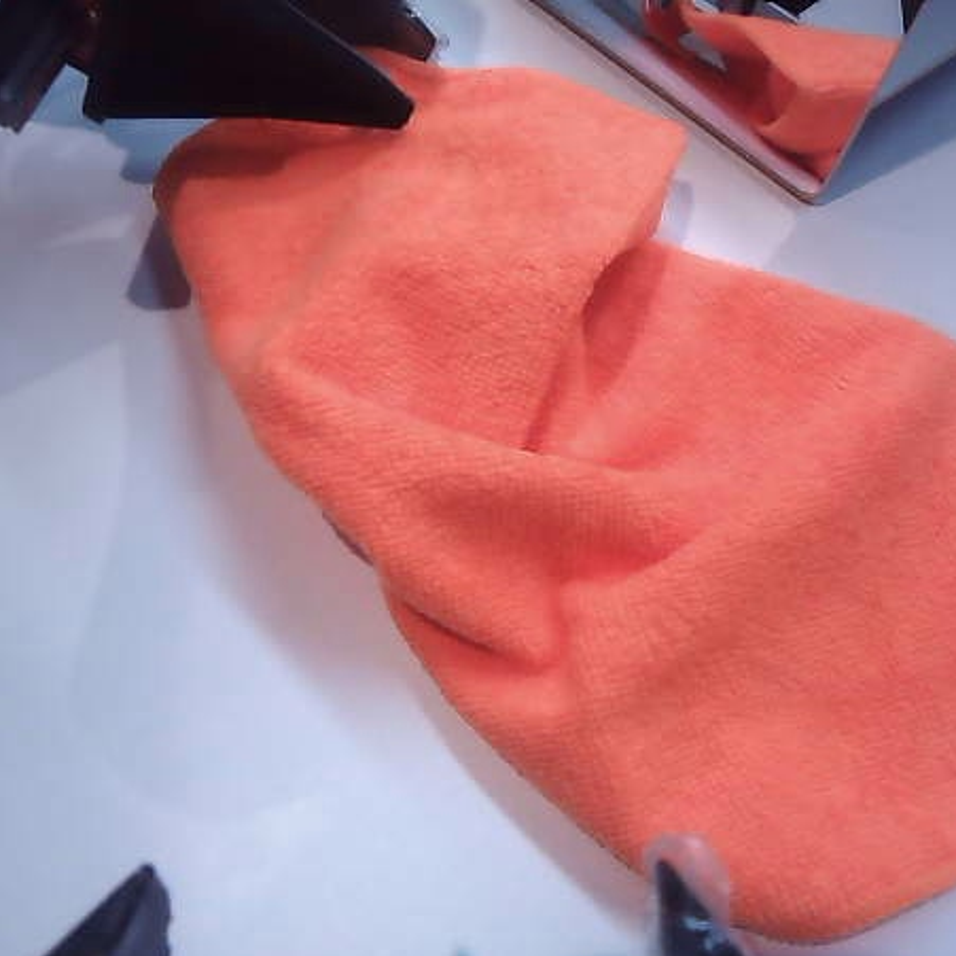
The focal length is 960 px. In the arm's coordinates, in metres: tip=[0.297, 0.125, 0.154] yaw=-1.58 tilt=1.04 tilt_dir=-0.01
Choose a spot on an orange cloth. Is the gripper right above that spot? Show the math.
Orange cloth: at (757, 567)
Spot straight below the gripper: (465, 953)
Error right in the image ≈ 0.062 m
Error up in the image ≈ 0.076 m
Image right, in the arm's axes = (cos(yaw), sin(yaw)) = (cos(-1.58), sin(-1.58)) = (-0.009, -1.000)
Image up, in the arm's axes = (-sin(yaw), cos(yaw)) = (1.000, -0.009)
Move = error right · image right + error up · image up = 0.062 · (-0.009, -1.000) + 0.076 · (1.000, -0.009) = (0.075, -0.063) m
Target = tip + move = (0.297, 0.125) + (0.075, -0.063) = (0.372, 0.062) m
Distance to move = √(0.075² + (-0.063)²) = 0.098 m
Lined up (within 0.02 m)? 0.098 ≥ 0.02, so no
